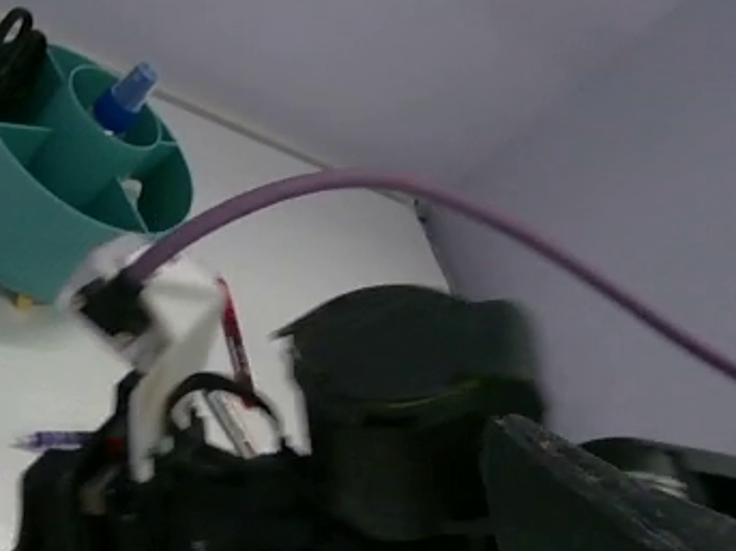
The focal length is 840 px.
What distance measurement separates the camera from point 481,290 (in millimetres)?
1035

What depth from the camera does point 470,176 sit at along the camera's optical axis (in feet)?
3.55

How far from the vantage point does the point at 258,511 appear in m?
0.27

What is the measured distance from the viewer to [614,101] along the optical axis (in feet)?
3.21

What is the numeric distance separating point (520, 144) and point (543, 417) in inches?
33.37

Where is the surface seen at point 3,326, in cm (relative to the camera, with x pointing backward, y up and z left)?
(-46.8, -3.0, 21.3)

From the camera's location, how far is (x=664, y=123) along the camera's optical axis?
935 millimetres

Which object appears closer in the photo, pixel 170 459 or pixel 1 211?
pixel 170 459

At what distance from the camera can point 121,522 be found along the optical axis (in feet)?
0.83

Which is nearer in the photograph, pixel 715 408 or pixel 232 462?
pixel 232 462

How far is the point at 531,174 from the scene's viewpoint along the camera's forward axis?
1026mm

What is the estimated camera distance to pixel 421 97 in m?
0.95

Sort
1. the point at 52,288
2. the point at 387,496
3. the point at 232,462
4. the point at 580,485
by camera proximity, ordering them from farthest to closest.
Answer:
1. the point at 52,288
2. the point at 232,462
3. the point at 387,496
4. the point at 580,485

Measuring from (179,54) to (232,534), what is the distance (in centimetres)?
60.5

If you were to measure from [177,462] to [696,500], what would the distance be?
0.556ft

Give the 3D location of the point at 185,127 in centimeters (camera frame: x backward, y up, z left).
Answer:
(-76.1, 13.4, 16.7)

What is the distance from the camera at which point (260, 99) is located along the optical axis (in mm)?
863

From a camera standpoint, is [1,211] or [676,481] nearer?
[676,481]

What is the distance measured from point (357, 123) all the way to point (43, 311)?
51.9 cm

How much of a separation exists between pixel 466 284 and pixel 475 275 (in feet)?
0.05

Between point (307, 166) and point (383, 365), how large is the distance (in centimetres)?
73.0

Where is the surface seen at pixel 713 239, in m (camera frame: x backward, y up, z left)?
(-0.876, 0.034, -0.337)

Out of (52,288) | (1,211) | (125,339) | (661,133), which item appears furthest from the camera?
(661,133)
